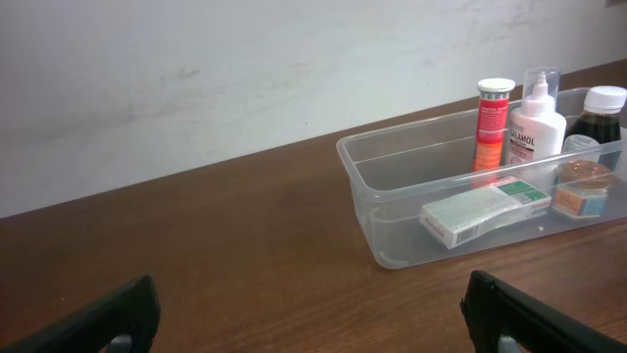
Question: I want to know the distance between the gripper fingertips and the small jar. Answer in centimeters. Just the number.
Answer: 32.0

Question: How far must the end effector move forward until its tips are level with the container seen at (408, 161) in centimeters? Just the number.
Answer: 29.5

Question: how much left or right till im lined up with the container seen at (408, 161)
Answer in centimeters.
Answer: right by 11.7

